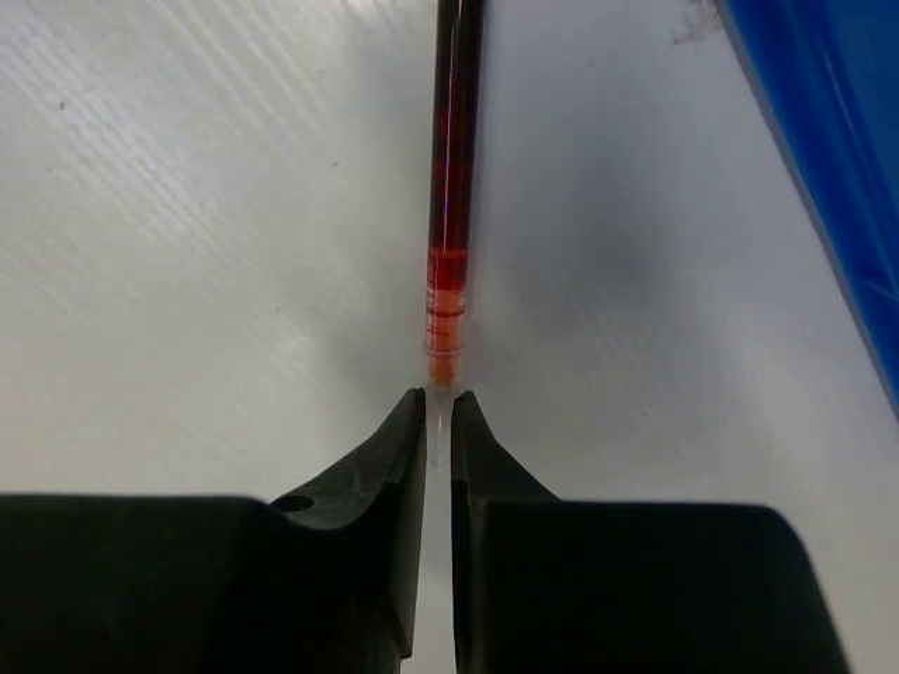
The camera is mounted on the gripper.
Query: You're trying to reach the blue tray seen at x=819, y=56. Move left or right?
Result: Right
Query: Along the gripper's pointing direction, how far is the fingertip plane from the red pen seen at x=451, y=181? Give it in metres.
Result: 0.023 metres
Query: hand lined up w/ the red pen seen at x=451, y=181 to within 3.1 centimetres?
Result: No
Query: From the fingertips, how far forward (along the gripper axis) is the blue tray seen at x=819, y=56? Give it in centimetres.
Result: 3.3 centimetres
